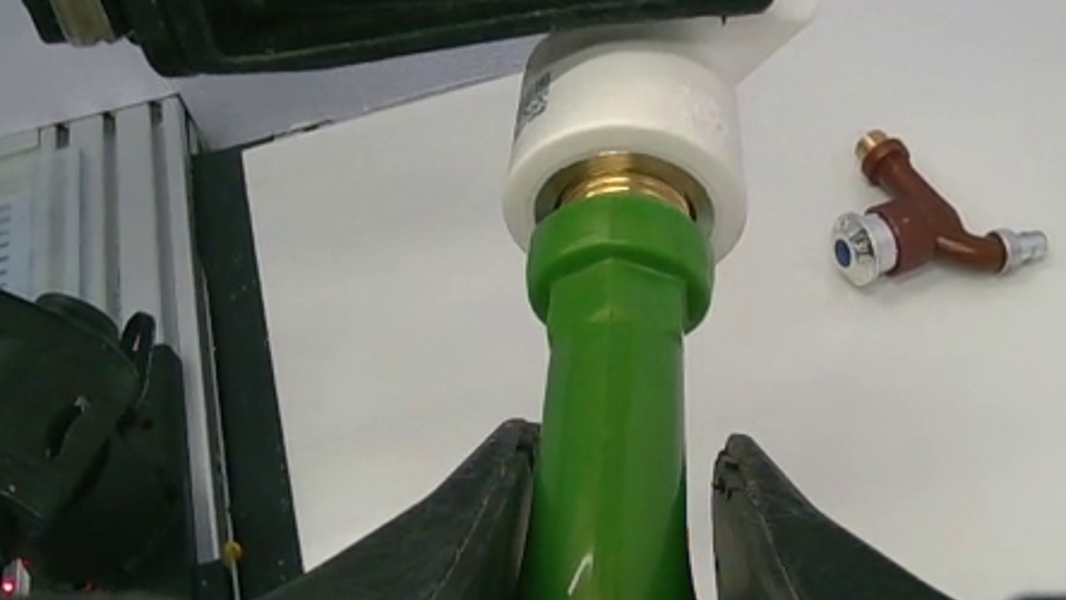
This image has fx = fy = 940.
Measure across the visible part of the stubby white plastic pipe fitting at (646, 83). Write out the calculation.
Real size ≈ 3.5 cm
Endpoints: (537, 48), (738, 113)
Size in the image = √((738 − 537)² + (113 − 48)²) = 211 px
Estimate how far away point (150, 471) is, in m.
0.403
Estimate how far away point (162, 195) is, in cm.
56.1
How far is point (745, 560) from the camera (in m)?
0.095
